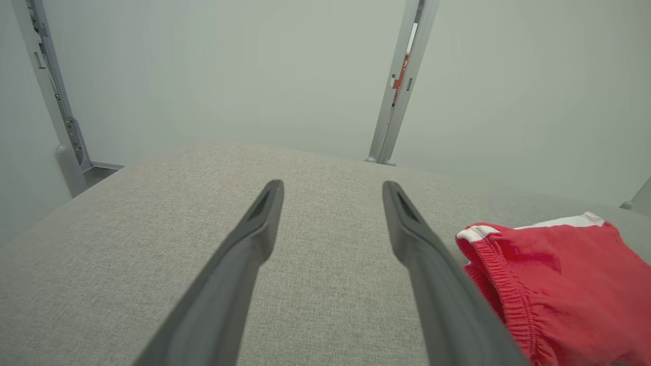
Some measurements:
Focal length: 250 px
> Let me check the distance from the point at [583, 314] to the point at [530, 144].
1. 30.8 inches
2. 14.5 inches
1
> How far from the camera would you say the point at [377, 25] is?
1. 24.9 inches
2. 53.9 inches
1
> Which one is more distant from the lens: the point at [487, 104] or the point at [534, 254]?
1. the point at [534, 254]
2. the point at [487, 104]
2
> For this image, is the camera closer to the point at [440, 28] or not, when compared with the point at [533, 183]?
1. Yes
2. No
1
> What's the camera depth reading for the point at [530, 144]?
1. 30.3 inches
2. 20.0 inches
1
> Checking: how far is the point at [583, 314] from my camera right now?
1. 6.7 inches
2. 14.6 inches
3. 3.0 inches
4. 1.4 inches
1
